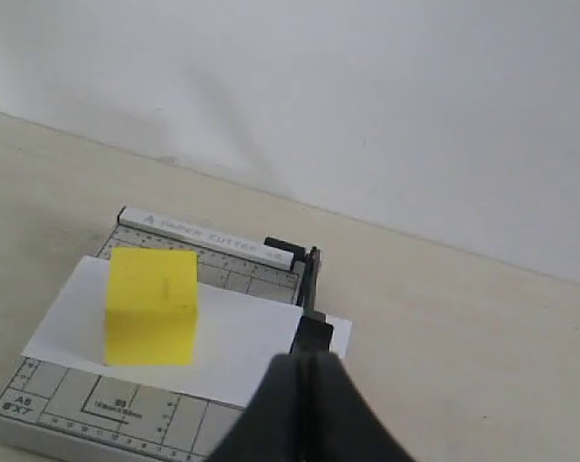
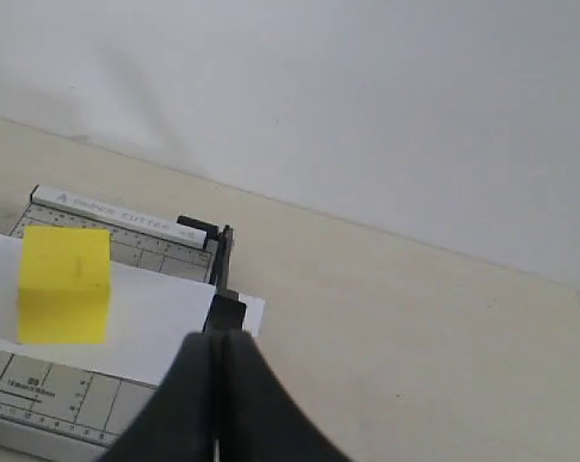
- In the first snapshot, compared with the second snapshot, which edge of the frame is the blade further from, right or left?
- Left
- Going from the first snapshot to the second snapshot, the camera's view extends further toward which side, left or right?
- Right
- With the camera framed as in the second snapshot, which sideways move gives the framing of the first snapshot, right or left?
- Left
